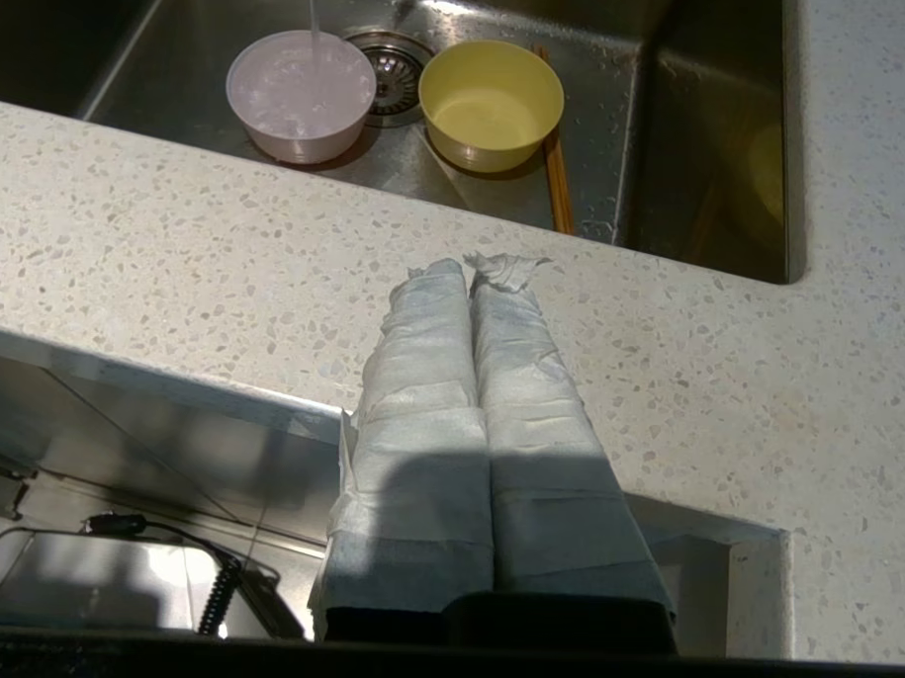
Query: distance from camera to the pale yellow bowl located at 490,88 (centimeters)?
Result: 56.7 centimeters
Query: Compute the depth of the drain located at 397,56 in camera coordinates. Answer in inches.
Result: 23.5 inches
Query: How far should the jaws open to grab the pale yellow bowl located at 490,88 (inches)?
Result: 4.6 inches
